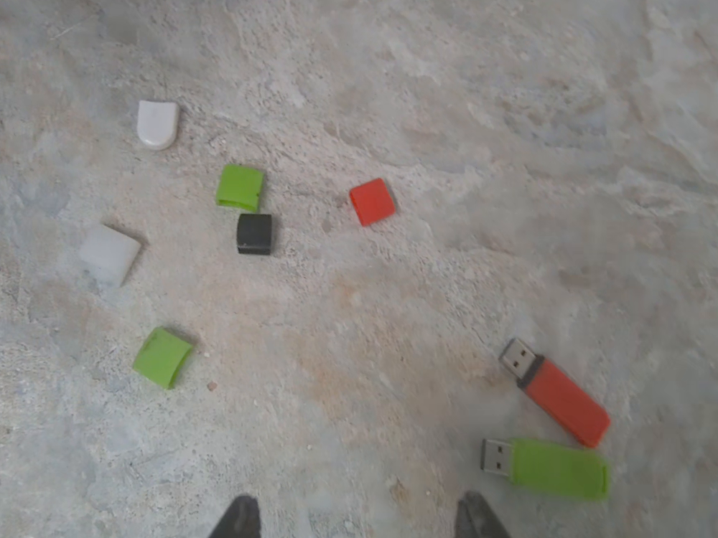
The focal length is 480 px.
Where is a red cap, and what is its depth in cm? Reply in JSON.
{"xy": [372, 201], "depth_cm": 22.8}
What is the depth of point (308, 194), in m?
0.232
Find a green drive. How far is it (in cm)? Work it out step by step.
Pixel: (548, 467)
Endpoints: (482, 454), (609, 479)
Size in pixels = √((609 - 482)² + (479 - 454)²) = 129 px
Actual size ≈ 5.6 cm
Distance from the camera = focal length × actual size / size in pixels = 480 × 5.6 / 129 = 20.8 cm
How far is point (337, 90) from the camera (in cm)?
24.9
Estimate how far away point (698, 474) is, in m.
0.223
